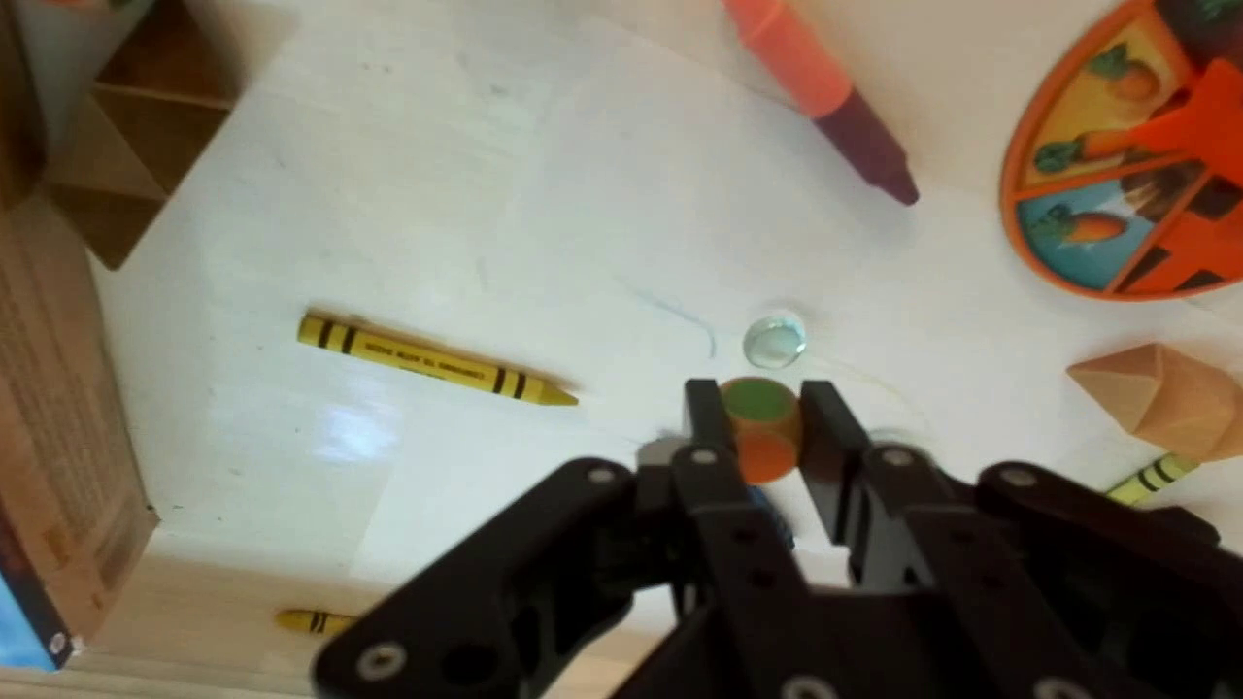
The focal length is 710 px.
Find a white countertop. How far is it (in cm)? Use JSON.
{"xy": [426, 215], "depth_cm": 18.2}
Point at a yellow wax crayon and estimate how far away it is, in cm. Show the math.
Position in the image: (432, 360)
Opposite edges: (300, 326), (578, 400)
Size in the image = sqrt((578 - 300)**2 + (400 - 326)**2) = 288 px
Actual size ~ 8.5 cm
Depth = focal length * actual size / size in the image = 710 * 8.5 / 288 = 21.0 cm
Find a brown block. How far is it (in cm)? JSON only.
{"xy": [146, 136], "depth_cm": 14.7}
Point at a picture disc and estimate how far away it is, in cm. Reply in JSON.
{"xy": [1079, 185], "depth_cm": 17.1}
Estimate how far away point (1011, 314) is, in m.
0.20
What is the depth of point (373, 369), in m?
0.23
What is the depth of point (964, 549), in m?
0.10
